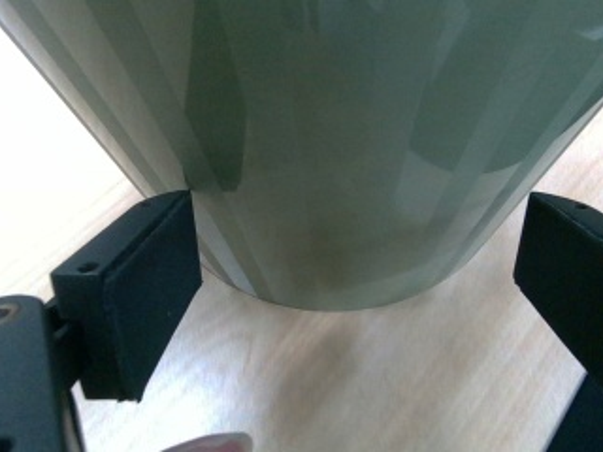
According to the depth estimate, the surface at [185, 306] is 9.6 cm from the camera.
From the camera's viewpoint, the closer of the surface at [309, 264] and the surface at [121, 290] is the surface at [121, 290].
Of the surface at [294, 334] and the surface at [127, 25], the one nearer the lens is the surface at [127, 25].
